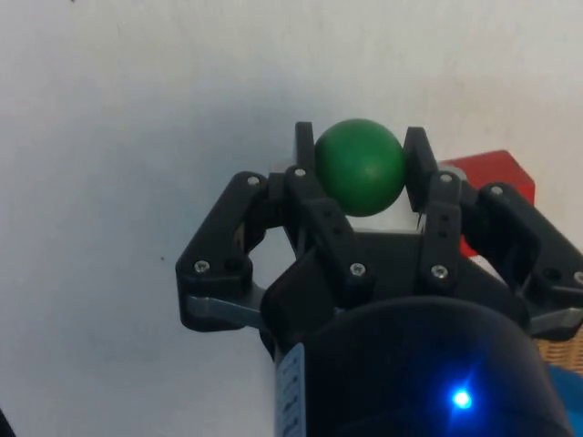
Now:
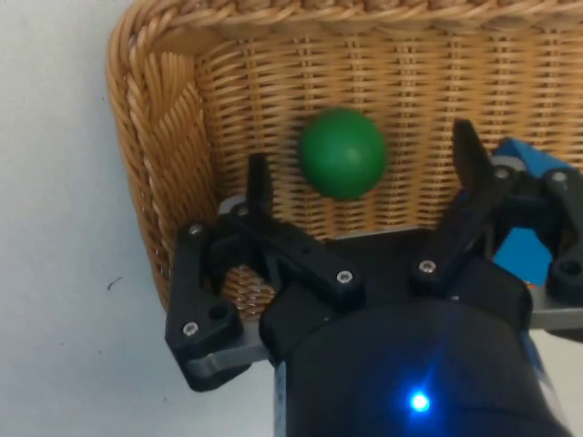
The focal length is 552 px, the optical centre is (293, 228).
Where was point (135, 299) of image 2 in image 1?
out of view
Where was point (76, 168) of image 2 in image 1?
[251, 374]
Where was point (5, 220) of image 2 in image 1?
[201, 404]
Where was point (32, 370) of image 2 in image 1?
out of view
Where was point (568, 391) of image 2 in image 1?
out of view
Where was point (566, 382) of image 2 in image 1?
out of view
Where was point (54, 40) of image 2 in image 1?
hidden
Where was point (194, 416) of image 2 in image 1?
out of view
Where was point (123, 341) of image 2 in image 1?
out of view
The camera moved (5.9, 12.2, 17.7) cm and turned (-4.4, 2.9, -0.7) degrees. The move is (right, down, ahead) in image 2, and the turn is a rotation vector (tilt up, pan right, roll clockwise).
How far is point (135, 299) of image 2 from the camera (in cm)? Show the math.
Match in image 1: out of view, so can't triangulate
Depth: about 37.1 cm
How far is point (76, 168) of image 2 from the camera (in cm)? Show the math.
Match in image 1: (251, 374)
Lens distortion: small
Without the rotation = (251, 374) rotated by (4.4, -2.9, 0.7) degrees = (222, 329)
Disparity in y = 329 - 168 = 161 px
Pixels from centre = 329 - 228 = 101 px
Depth = (focal length * move down - pixels from centre * move ahead) / disparity = (552 * 12.2 - 101 * 17.7) / 161 = (6734.4 - 1787.7) / 161 = 4946.7 / 161 = 30.7 cm
